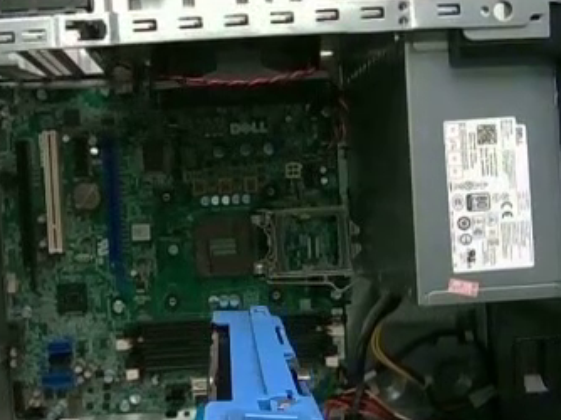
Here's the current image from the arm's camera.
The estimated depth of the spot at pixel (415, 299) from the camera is 13.8 inches.
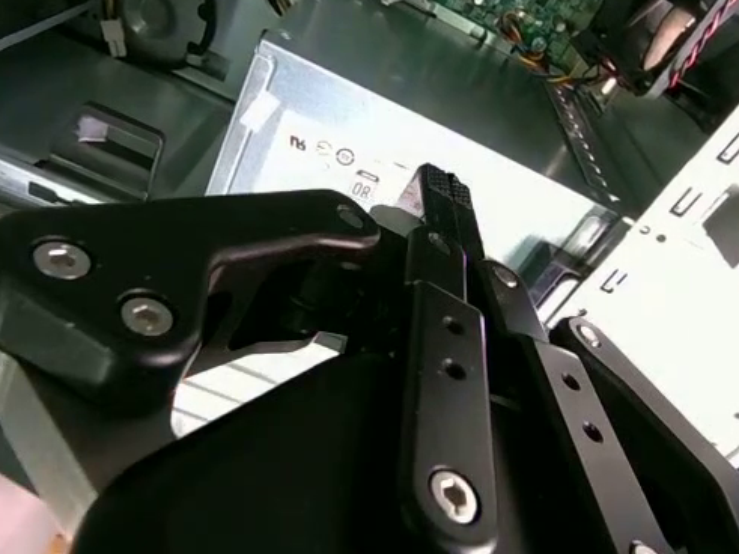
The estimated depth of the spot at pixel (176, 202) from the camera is 3.8 inches.
